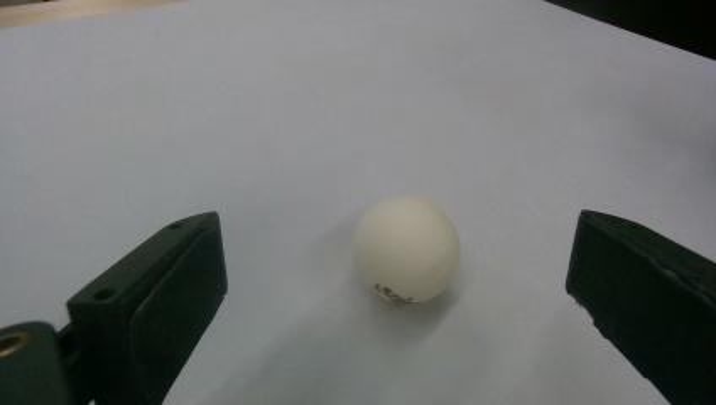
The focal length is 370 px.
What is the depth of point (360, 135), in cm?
21.9
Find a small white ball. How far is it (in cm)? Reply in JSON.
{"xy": [406, 248], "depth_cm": 12.3}
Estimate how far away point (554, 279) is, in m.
0.165
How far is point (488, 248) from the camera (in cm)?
17.2
